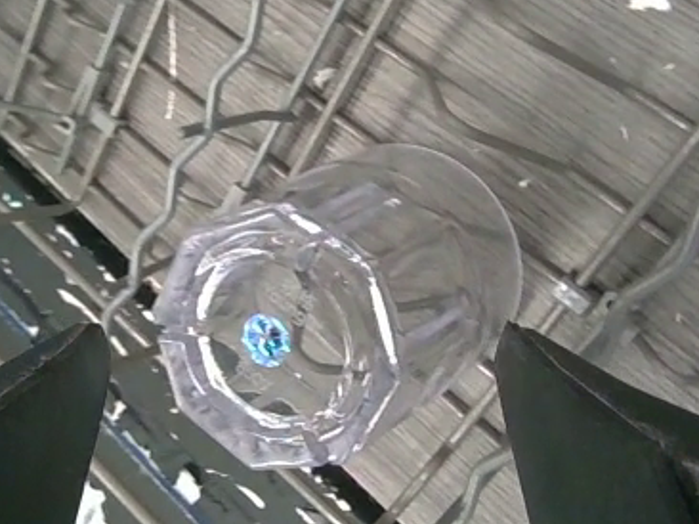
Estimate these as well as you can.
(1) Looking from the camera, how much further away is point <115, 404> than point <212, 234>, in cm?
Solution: 15.4
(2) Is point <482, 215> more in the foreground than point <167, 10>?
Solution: Yes
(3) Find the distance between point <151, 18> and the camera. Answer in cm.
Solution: 28.7
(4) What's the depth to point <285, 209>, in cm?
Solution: 17.5
